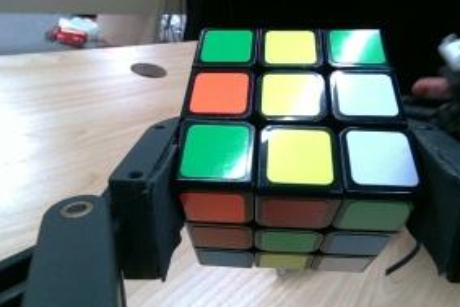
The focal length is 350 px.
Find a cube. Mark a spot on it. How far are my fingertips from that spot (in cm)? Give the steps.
Where the fingertips would meet: pixel (284, 142), depth: about 11.2 cm
Cube: pixel (298, 95), depth: about 9.8 cm
Forward = object depth - fingertip depth = 9.8 - 11.2 = -1.4 cm
Right of the fingertips: about 0.3 cm
Down from the fingertips: about -1.3 cm
Total distance = sqrt(forward^2 + right^2 + down^2) = sqrt((-1.4)^2 + 0.3^2 + (-1.3)^2) = 1.9 cm
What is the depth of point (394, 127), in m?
0.092
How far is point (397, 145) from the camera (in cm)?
8.9
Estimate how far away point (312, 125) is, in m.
0.093
